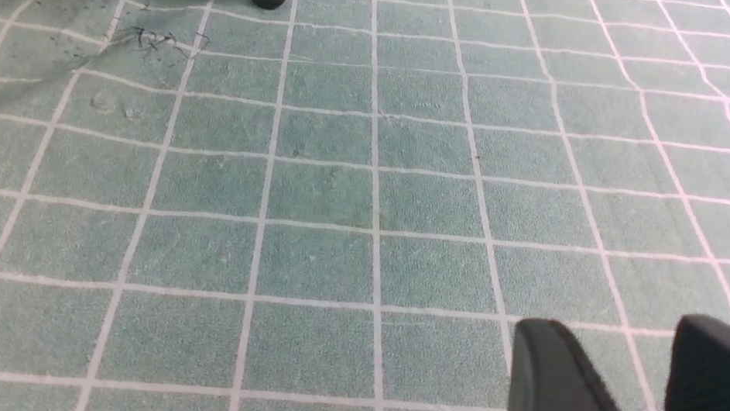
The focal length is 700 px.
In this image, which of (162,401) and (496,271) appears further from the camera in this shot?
(496,271)

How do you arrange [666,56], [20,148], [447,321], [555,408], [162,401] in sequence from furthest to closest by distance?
[666,56]
[20,148]
[447,321]
[162,401]
[555,408]

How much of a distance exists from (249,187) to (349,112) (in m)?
0.072

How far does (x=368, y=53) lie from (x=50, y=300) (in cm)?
21.4

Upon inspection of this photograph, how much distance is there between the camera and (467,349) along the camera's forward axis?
0.251 meters

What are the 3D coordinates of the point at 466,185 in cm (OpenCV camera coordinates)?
(4.5, -0.9, 31.4)

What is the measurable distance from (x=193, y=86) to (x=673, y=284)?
0.233 metres

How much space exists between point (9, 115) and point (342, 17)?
190 mm

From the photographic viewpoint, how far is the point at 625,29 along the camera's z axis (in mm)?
439

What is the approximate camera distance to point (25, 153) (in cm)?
29.4

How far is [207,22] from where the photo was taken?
386mm

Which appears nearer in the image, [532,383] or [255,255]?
[532,383]

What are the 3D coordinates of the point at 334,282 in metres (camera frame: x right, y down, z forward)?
(-0.012, 0.029, 0.265)

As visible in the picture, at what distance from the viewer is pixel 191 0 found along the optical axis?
401mm

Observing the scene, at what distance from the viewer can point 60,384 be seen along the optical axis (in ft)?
0.728

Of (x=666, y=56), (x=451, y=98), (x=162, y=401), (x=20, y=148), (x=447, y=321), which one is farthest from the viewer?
(x=666, y=56)

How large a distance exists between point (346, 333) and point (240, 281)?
0.147 feet

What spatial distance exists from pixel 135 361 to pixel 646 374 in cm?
17.7

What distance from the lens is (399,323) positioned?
25.5 cm

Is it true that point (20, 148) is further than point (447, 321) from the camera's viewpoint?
Yes

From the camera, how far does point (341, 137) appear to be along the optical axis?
0.328 m

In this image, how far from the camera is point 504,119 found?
1.160 feet

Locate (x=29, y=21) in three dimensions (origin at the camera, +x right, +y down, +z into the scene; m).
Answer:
(-0.176, -0.096, 0.363)
